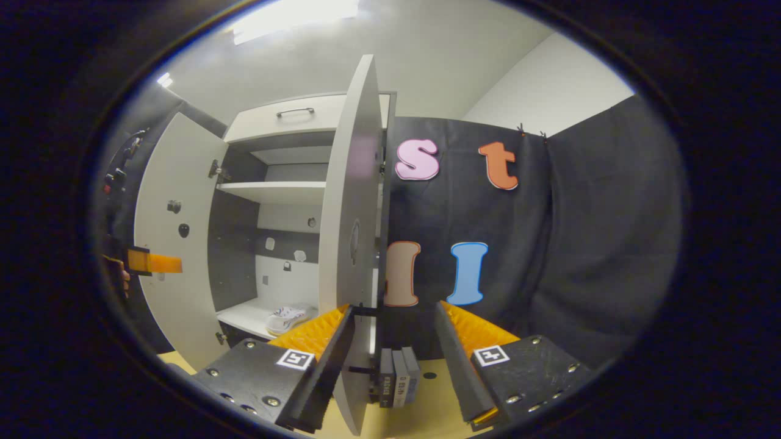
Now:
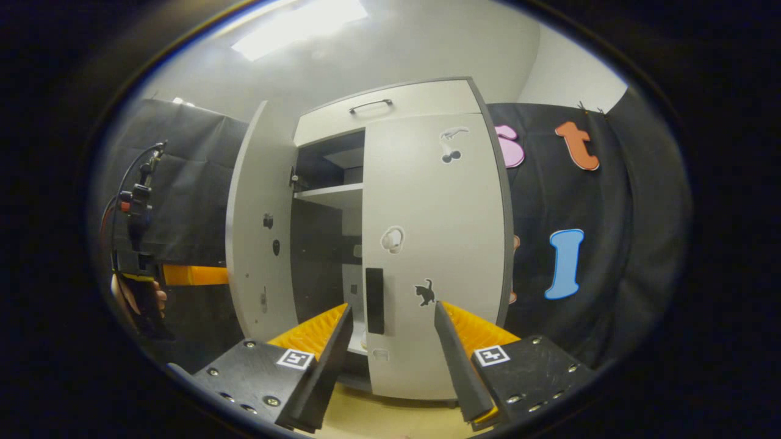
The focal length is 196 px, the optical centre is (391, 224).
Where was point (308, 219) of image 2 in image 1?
[227, 209]
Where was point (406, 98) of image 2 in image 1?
[326, 108]
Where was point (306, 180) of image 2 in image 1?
[229, 173]
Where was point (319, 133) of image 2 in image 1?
[248, 131]
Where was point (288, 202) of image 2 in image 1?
[209, 192]
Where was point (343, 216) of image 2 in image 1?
[260, 210]
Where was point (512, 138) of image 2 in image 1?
[432, 152]
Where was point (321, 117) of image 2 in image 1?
[255, 116]
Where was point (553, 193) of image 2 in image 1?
[461, 207]
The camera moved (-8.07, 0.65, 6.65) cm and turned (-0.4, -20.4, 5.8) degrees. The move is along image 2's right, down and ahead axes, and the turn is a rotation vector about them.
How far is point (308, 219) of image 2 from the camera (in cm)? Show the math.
In image 1: (227, 209)
Lens distortion: too large to triangulate
Estimated depth ≈ 54.4 cm
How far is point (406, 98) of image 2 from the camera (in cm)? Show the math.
In image 1: (326, 108)
Lens distortion: too large to triangulate
Estimated depth ≈ 37.6 cm
